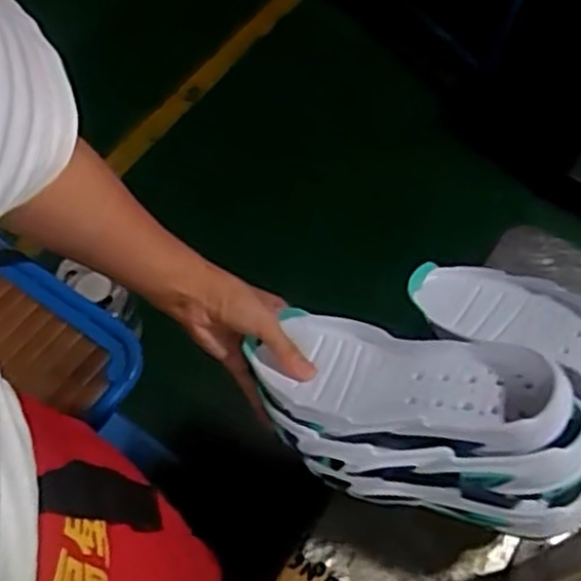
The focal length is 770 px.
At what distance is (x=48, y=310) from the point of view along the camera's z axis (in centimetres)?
91.9

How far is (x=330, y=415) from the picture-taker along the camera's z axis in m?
0.56

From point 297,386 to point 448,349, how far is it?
117 mm

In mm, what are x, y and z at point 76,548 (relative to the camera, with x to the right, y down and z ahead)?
(-116, 139, 417)

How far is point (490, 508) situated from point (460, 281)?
0.21 meters

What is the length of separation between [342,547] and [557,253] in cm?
37.3

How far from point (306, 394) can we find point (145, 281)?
15.0 centimetres

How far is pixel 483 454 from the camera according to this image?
0.51m

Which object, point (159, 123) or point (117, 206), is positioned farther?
point (159, 123)

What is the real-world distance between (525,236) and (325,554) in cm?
38.9

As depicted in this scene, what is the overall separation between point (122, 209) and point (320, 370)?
20.4cm

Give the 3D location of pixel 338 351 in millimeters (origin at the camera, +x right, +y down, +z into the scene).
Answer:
(38, 49, 620)

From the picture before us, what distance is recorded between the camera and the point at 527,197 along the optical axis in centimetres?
182.8

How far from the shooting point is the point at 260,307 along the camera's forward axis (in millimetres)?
605

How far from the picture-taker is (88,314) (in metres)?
0.93

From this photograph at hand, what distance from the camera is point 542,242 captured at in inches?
31.63

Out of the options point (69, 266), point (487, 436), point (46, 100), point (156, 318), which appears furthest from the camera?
point (156, 318)

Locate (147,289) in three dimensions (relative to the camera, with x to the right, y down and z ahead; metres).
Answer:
(-0.108, 0.000, 0.571)

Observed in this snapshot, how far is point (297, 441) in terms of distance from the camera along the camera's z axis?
0.57 meters

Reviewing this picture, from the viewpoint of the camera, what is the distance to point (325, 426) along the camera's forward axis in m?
0.56

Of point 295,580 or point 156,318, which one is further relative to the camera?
point 156,318

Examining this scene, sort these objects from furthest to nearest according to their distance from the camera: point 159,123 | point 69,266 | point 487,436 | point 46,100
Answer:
point 159,123 > point 69,266 > point 487,436 > point 46,100

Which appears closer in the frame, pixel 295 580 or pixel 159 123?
pixel 295 580
